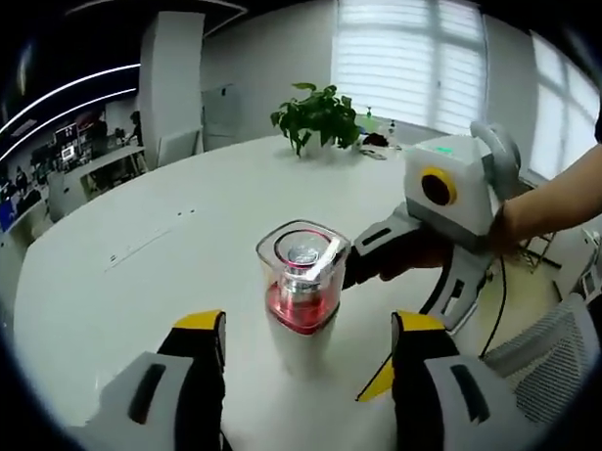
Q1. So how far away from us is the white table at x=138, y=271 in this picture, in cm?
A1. Close to 27.9 cm.

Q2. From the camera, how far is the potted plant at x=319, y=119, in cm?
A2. Roughly 71.4 cm from the viewpoint.

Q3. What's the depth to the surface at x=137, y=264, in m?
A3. That's 0.292 m.

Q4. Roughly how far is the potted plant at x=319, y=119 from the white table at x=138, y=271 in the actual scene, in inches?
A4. Close to 29.3 in.

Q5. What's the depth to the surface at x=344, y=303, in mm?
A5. About 259 mm from the camera.

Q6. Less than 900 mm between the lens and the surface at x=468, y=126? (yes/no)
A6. no

